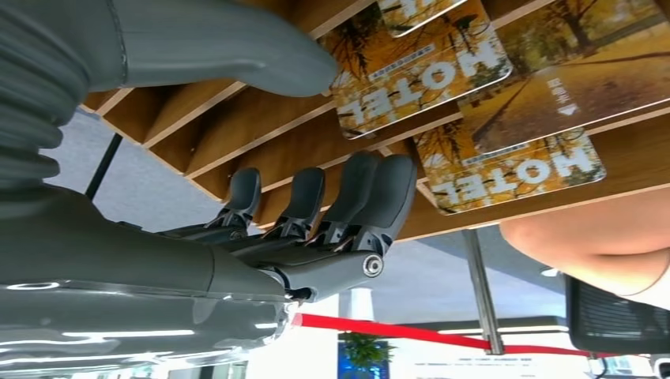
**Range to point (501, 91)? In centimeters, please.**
6.0cm

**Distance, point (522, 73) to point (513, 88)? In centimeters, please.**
0.3cm

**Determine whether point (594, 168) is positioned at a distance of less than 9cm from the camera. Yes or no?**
yes

